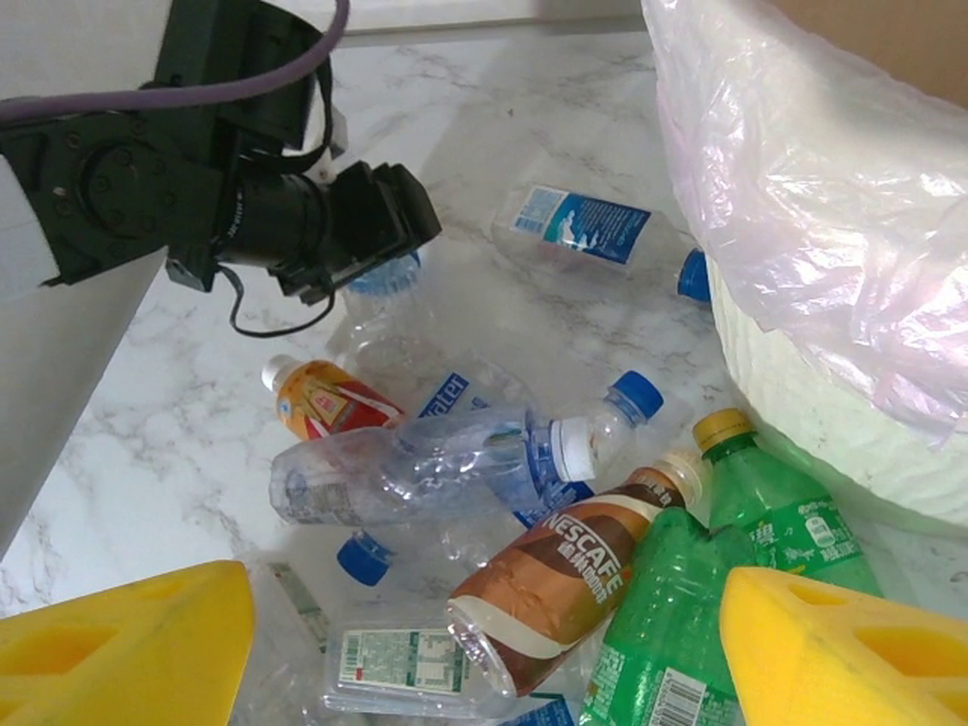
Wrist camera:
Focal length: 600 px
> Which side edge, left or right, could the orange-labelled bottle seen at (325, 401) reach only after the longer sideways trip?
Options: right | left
right
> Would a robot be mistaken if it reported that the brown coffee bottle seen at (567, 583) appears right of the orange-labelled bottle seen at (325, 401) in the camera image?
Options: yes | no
no
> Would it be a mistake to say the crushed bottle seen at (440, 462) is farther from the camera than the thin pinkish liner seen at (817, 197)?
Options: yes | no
no
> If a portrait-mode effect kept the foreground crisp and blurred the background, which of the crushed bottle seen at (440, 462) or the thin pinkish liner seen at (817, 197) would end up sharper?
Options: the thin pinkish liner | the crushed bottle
the thin pinkish liner
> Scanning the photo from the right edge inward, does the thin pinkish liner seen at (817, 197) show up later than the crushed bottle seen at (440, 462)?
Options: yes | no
no
